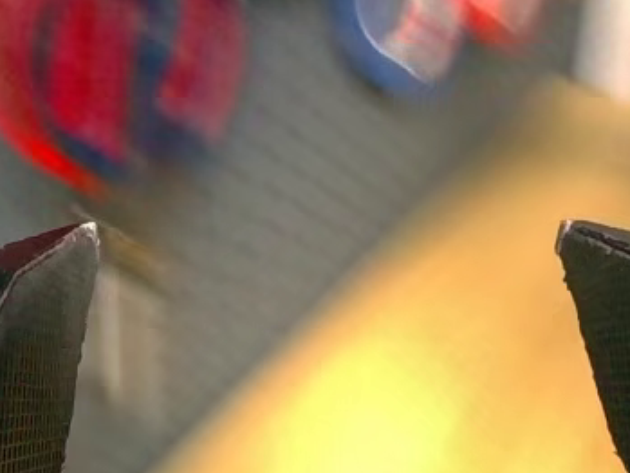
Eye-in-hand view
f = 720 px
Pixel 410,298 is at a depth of 0.44 meters.
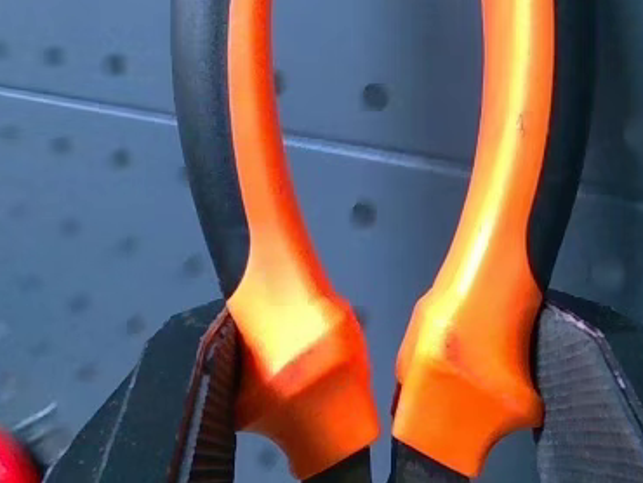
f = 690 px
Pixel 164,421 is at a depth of 0.07 meters.
